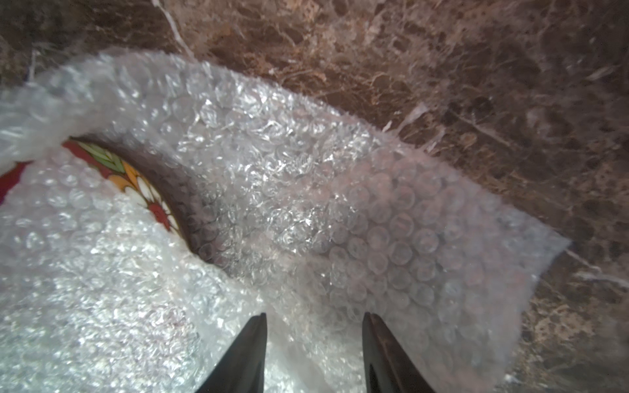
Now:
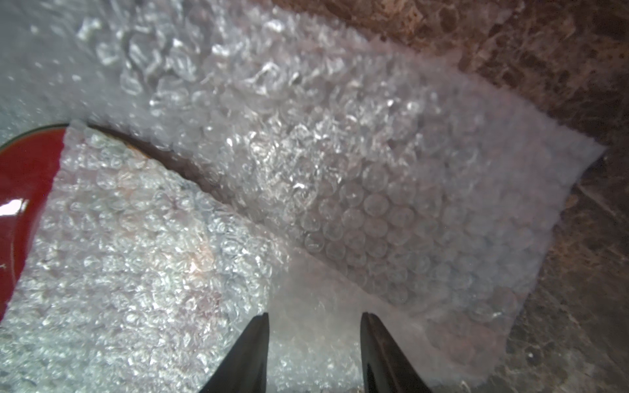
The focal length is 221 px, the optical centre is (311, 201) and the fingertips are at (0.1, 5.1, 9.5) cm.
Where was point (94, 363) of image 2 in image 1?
[51, 373]
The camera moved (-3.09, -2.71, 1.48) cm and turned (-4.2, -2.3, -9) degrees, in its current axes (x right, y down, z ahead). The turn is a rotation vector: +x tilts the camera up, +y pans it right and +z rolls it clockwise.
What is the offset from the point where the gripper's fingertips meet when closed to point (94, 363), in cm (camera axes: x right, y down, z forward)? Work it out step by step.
Match in image 1: (51, 373)
Lens distortion: small
With the camera's turn undone = (51, 373) rotated by (4.2, 2.3, 9) degrees = (62, 304)
Disparity in y = 304 - 363 = -59 px
Pixels from centre = 304 - 201 = 103 px
Depth = (focal length · move down - pixels from centre · move ahead) / disparity = (221 · (-2.71) - 103 · 1.48) / (-59) = (-598.91 - 152.44) / (-59) = -751.35 / (-59) = 12.7 cm
Right of the camera ≈ -12.5 cm
Down from the camera ≈ 8.7 cm
Offset = (right, down, depth) - fingertips = (-12.5, 8.7, 12.7) - (0.1, 5.1, 9.5) = (-12.6, 3.6, 3.2) cm
Between the fingers? no
